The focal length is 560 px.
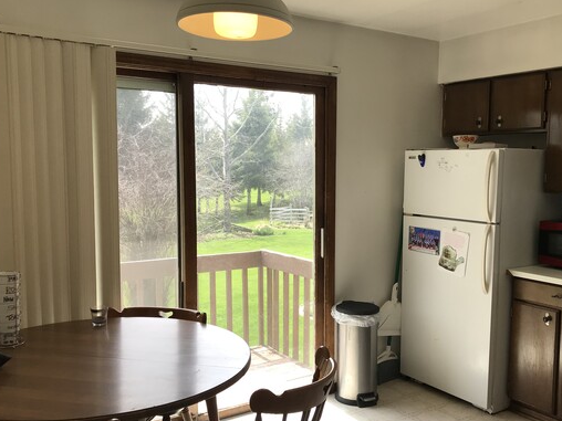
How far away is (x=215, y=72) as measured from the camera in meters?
3.26

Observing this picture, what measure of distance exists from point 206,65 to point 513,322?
2.42 meters

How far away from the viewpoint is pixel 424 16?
3.49m

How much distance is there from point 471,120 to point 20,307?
3.10m

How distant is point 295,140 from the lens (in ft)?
12.1

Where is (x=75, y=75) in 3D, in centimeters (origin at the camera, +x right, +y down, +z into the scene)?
(-100, -66, 282)

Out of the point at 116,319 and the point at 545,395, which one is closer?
the point at 116,319

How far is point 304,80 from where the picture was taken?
3.59 m

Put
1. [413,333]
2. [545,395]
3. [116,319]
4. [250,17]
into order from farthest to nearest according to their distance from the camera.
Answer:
[413,333] > [545,395] > [116,319] > [250,17]

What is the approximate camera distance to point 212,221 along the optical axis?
340 cm

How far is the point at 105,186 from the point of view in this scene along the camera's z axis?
2919mm

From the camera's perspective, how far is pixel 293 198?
3.71 metres

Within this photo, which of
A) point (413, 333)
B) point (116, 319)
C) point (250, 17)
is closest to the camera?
point (250, 17)

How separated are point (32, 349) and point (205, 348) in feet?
2.23

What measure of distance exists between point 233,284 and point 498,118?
2117mm

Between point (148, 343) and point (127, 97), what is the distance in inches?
56.1

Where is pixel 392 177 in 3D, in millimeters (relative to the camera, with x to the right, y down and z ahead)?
(804, -239, 4021)

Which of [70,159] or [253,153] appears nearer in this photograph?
[70,159]

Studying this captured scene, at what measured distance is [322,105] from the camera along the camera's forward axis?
3.72 m

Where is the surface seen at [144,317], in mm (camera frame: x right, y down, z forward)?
(-663, 523, 2748)

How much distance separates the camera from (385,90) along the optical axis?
3950 mm

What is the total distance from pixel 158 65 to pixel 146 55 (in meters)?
0.08

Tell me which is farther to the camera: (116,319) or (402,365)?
(402,365)
